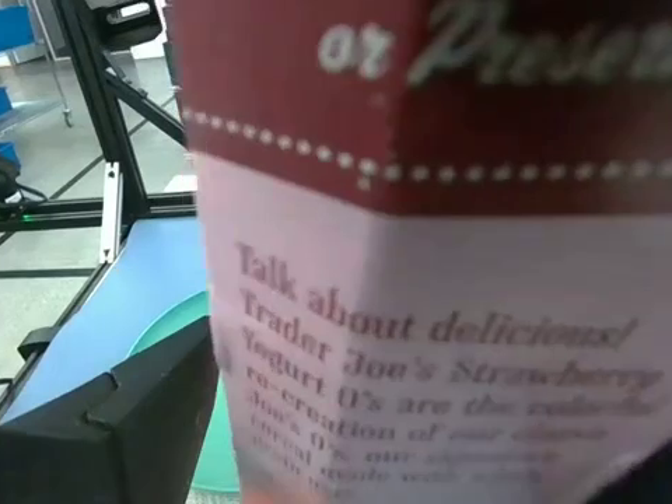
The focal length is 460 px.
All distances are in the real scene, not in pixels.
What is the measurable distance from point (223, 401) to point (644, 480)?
0.376m

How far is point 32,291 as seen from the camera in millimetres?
1992

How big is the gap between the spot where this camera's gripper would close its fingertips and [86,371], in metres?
0.431

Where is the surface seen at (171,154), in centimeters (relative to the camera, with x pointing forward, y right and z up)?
(322.5, -123.0, 72.7)

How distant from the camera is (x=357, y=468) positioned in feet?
0.206

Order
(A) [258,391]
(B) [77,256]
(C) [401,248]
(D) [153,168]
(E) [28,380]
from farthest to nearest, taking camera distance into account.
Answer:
(D) [153,168] → (B) [77,256] → (E) [28,380] → (A) [258,391] → (C) [401,248]

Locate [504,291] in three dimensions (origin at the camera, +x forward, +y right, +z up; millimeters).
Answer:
(45, 16, -4)

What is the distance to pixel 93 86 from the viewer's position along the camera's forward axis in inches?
22.94

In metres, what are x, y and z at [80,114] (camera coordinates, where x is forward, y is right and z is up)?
(4.364, -2.641, 1.429)

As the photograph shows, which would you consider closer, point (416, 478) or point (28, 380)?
point (416, 478)

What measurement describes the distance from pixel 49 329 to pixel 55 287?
72.11 inches

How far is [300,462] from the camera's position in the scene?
67 mm

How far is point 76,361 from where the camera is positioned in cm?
44.9

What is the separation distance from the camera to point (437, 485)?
0.064 meters

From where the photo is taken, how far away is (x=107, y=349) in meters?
0.463

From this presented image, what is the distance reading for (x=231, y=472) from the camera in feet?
1.092

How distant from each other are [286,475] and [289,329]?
3.2 centimetres

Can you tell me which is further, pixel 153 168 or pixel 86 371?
pixel 153 168

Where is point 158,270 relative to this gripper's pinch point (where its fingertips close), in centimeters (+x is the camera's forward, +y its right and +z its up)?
(47.1, -24.0, -0.7)

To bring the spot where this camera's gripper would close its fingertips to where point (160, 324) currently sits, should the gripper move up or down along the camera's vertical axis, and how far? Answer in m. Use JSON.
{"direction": "down", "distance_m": 0.054}

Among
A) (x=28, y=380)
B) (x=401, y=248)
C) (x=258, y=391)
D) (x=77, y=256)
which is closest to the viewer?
(x=401, y=248)

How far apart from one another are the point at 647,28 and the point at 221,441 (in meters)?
0.388

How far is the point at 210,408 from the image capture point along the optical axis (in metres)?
0.094

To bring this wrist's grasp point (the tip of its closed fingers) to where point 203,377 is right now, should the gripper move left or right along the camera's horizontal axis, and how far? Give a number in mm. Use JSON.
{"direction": "left", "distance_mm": 28}

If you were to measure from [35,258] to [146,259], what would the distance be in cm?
213.7

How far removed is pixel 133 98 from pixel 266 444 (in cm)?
64.1

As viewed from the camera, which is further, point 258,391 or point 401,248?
point 258,391
